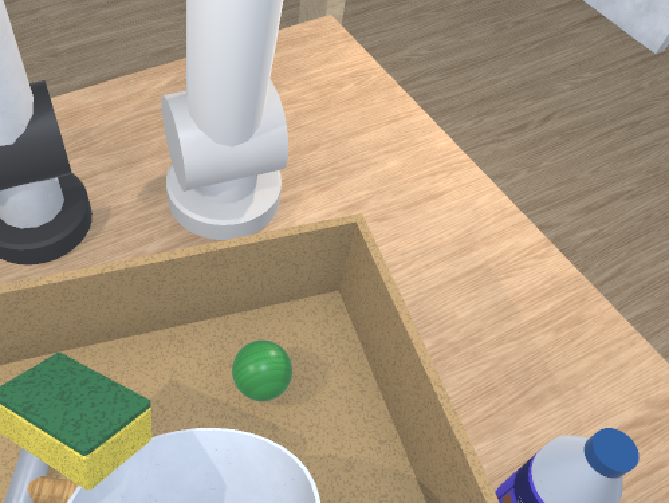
The depth of the ball near column 262, row 370 is 57.9 centimetres.
The depth of point column 97, row 42 is 189.8 centimetres.
The depth of the bottle near column 566, row 486 is 48.1 centimetres.
The depth of point column 365, row 439 is 61.2 centimetres.
